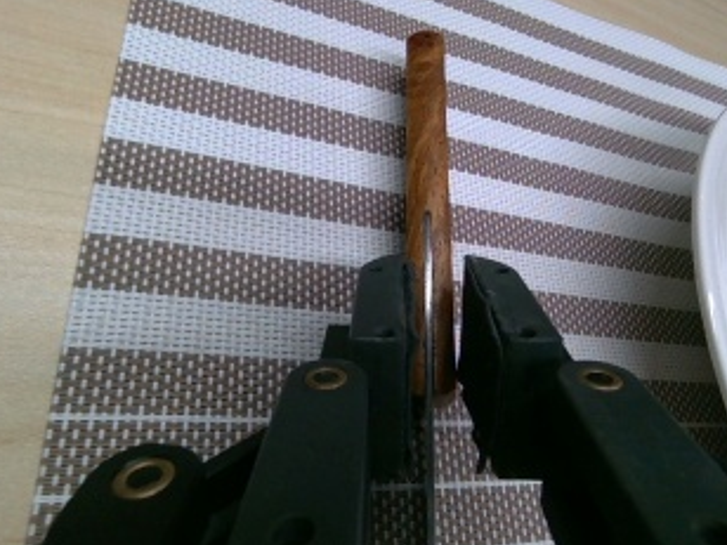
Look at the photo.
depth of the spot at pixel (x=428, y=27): 0.165 m
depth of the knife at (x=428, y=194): 0.104 m
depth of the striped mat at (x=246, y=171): 0.120 m
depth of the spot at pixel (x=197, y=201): 0.113 m
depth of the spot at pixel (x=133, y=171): 0.111 m
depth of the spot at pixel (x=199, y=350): 0.101 m
